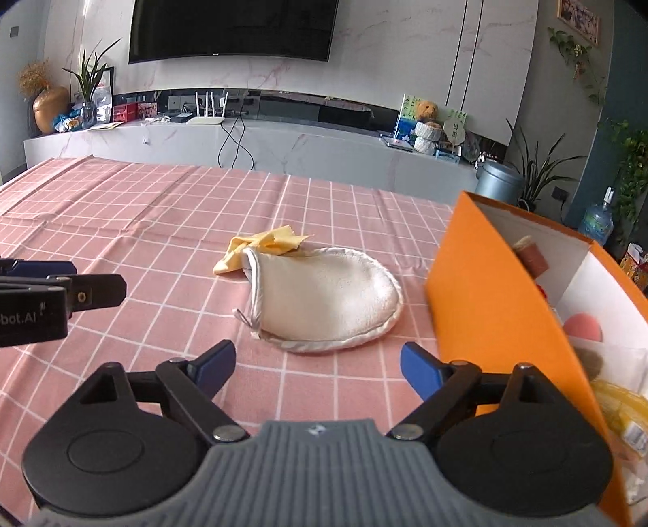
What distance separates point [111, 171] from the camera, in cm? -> 48.3
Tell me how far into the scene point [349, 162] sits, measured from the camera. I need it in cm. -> 145.6
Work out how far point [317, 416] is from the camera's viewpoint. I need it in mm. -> 187
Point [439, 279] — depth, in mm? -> 279
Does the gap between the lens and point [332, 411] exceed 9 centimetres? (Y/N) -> Y
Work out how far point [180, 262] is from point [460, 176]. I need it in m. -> 1.555
